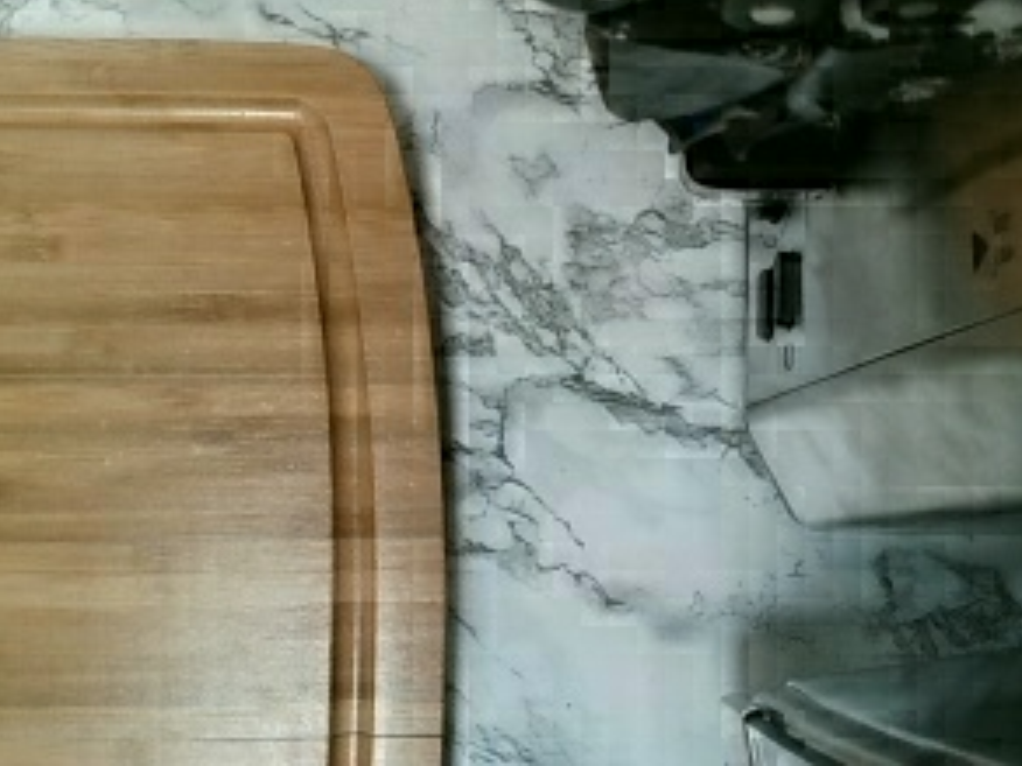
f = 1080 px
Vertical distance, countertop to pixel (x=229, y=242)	2cm
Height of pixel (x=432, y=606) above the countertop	2cm
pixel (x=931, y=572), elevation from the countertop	0cm
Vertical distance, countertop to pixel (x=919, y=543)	0cm
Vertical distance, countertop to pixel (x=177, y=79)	2cm
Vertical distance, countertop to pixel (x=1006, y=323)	14cm
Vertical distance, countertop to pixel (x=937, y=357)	13cm
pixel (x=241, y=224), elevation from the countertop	2cm
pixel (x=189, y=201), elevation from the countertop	2cm
